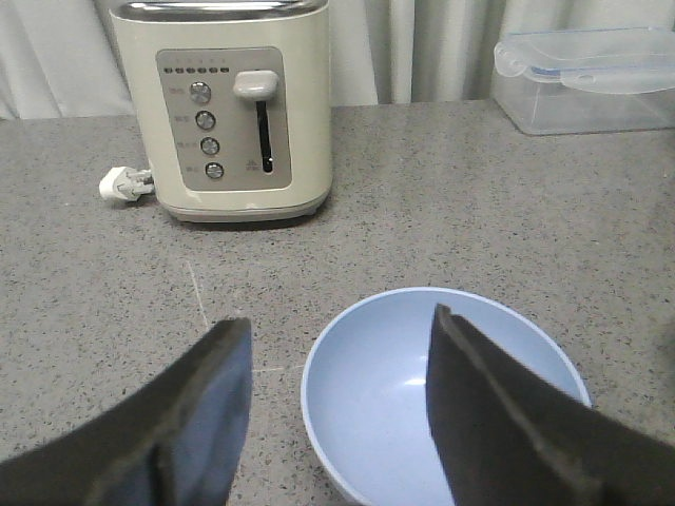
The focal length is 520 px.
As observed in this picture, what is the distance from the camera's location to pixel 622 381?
0.312 metres

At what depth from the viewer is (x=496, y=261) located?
0.401 metres

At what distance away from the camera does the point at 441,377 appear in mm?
108

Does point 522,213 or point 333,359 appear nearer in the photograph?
point 333,359

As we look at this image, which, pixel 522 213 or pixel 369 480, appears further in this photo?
pixel 522 213

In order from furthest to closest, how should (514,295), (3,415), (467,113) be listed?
1. (467,113)
2. (514,295)
3. (3,415)

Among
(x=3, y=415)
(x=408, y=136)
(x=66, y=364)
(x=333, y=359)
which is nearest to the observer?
(x=333, y=359)

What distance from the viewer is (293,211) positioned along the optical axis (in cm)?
42.4

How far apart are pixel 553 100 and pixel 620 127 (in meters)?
0.090

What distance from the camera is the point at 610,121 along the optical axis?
56.2 cm

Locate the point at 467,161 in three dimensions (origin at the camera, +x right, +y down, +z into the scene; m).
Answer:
(0.132, -0.069, 0.527)

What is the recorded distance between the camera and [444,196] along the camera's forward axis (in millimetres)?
476

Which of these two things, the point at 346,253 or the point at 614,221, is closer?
the point at 346,253

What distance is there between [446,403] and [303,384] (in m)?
0.153

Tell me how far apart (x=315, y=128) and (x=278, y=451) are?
8.91 inches

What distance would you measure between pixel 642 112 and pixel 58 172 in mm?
611

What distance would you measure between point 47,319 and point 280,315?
0.526 ft

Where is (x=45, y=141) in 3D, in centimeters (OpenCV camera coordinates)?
(-32.4, -9.7, 57.9)

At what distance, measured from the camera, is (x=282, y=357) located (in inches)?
13.01

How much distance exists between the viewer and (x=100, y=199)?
48.1 centimetres

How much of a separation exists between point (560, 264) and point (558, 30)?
363mm

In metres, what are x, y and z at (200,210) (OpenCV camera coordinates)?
(-0.110, -0.015, 0.416)

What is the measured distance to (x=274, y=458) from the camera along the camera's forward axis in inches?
10.94
